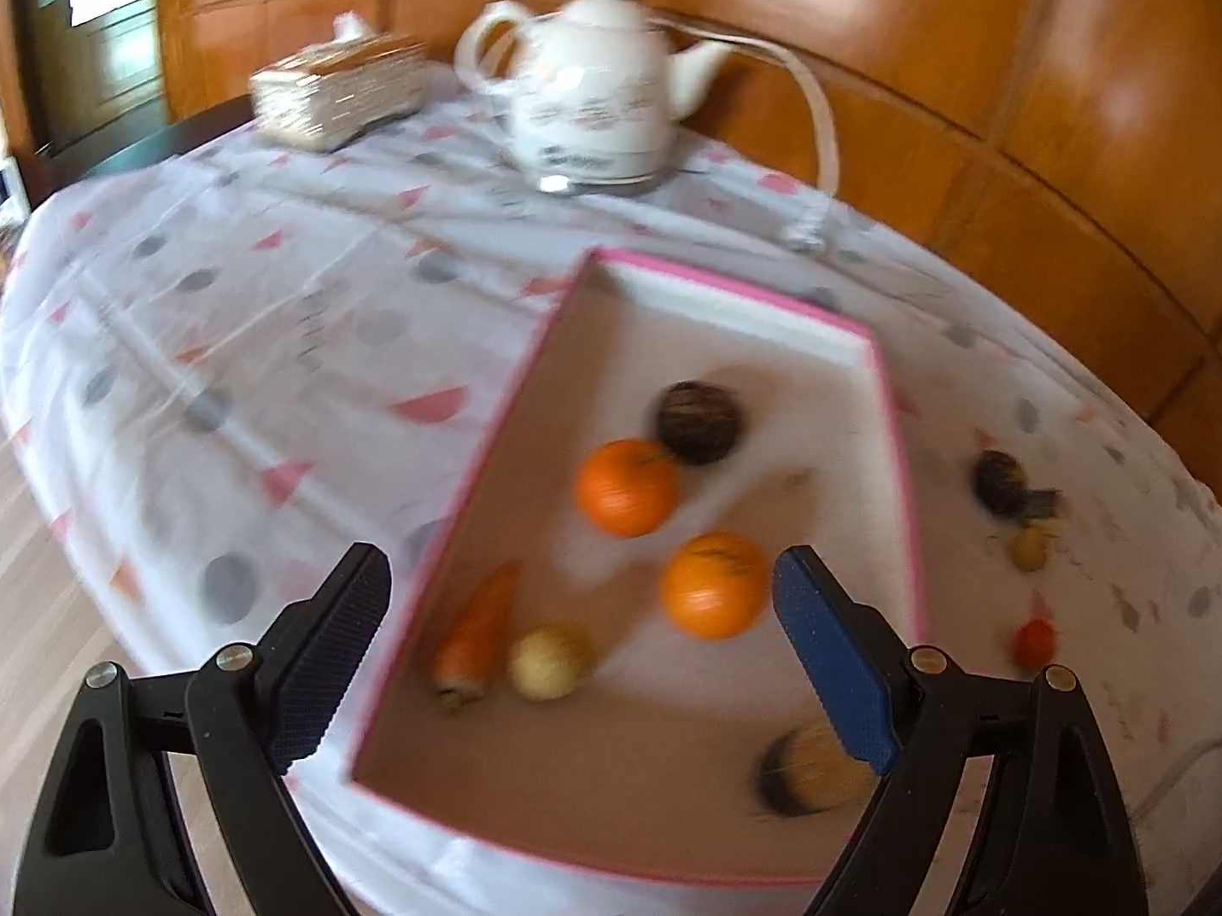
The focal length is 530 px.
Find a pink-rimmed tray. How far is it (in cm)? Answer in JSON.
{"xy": [801, 411], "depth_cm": 28.1}
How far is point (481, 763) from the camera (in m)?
0.146
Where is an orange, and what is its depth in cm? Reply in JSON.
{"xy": [711, 584], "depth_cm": 17.1}
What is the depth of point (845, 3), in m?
0.338
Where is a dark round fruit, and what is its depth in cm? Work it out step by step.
Position in the image: (701, 411)
Endpoints: (653, 409), (741, 439)
Size in pixels = √((741 - 653)² + (439 - 409)²) = 93 px
True size ≈ 4.4 cm
Distance = focal length × true size / size in pixels = 530 × 4.4 / 93 = 25.1 cm
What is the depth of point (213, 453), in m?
0.211
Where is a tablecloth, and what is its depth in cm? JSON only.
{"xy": [243, 336], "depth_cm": 26.8}
